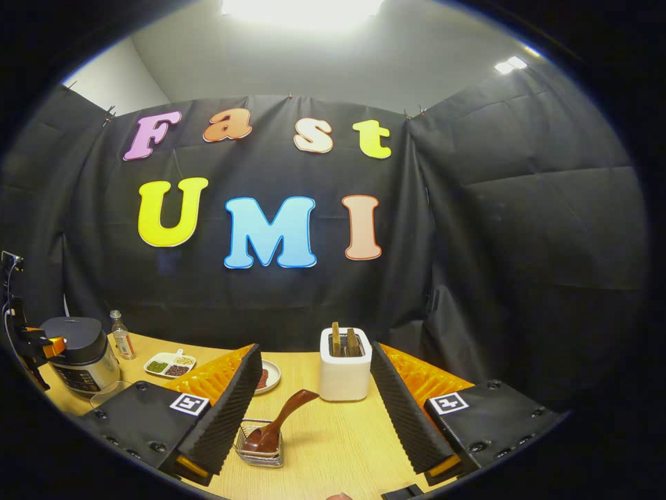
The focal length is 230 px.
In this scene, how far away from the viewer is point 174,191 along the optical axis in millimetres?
721

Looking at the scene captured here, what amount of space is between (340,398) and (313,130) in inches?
45.92

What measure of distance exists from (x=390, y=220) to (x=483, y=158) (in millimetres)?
527

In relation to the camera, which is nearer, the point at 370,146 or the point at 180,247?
the point at 180,247

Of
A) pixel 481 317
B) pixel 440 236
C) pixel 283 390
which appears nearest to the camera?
pixel 283 390

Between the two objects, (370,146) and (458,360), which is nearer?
(458,360)

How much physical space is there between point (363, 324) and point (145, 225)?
1.045 m

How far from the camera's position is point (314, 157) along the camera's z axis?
0.900m

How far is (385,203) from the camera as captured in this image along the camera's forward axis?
0.954 meters

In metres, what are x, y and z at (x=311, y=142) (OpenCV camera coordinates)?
(-0.092, -0.559, 0.910)

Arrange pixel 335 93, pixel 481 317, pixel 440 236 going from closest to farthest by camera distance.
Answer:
pixel 481 317 → pixel 440 236 → pixel 335 93

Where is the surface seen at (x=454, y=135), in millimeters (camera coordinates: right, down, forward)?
(586, -615, 805)

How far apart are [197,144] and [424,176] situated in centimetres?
109.2

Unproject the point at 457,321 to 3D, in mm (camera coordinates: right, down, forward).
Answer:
(525, 333, 778)

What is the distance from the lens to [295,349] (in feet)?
2.662

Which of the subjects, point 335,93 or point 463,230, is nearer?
point 463,230

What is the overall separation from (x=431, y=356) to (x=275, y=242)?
849mm

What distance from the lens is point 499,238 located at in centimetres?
63.3

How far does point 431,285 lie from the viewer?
0.916 meters

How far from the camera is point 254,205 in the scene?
817 mm

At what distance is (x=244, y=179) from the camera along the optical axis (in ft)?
2.677

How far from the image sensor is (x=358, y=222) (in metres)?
0.904

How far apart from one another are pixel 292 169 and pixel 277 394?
0.913 meters
